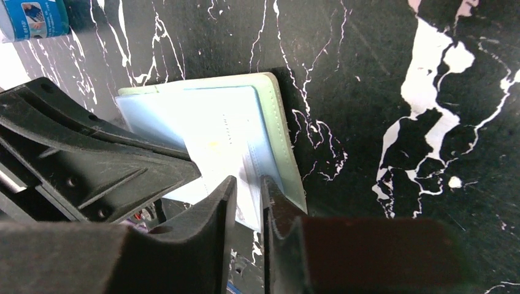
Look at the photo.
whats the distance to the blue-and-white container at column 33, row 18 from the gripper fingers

I'd put it at 23.9 cm.

